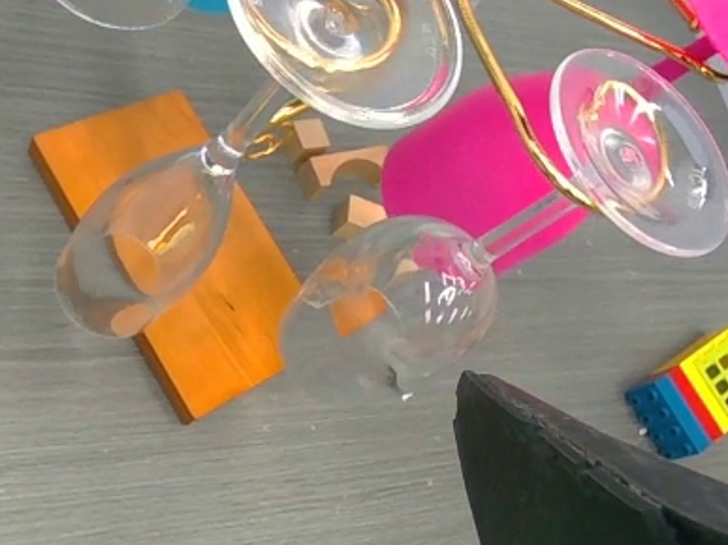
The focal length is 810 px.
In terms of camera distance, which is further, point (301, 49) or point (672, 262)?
point (672, 262)

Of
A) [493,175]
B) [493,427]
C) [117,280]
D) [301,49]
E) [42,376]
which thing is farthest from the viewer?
[42,376]

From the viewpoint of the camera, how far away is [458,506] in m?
0.58

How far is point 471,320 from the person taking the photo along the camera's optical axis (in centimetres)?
33.3

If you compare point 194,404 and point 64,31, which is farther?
point 64,31

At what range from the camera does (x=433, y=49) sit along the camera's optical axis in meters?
0.22

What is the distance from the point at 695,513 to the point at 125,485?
43.0 cm

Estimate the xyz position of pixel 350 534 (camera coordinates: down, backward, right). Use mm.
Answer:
(170, -530, -10)

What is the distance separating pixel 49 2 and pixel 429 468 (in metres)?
0.43

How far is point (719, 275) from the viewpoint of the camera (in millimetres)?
843

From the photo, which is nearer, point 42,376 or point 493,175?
point 493,175

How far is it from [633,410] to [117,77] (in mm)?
490

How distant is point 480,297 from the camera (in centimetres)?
33.1

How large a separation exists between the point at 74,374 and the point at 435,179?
246 mm

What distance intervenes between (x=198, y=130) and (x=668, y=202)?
0.38m

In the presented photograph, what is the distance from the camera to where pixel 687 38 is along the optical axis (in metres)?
1.00

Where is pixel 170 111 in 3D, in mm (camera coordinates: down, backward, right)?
(-114, -561, -137)

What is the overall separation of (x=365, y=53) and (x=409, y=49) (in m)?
0.01

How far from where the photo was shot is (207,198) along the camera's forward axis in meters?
0.28

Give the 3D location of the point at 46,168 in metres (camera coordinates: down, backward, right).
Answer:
(-0.068, -0.499, -0.205)

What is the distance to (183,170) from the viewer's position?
0.27 metres

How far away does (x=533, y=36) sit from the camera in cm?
85.1

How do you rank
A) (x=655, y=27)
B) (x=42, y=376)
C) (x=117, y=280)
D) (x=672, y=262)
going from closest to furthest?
(x=117, y=280), (x=42, y=376), (x=672, y=262), (x=655, y=27)
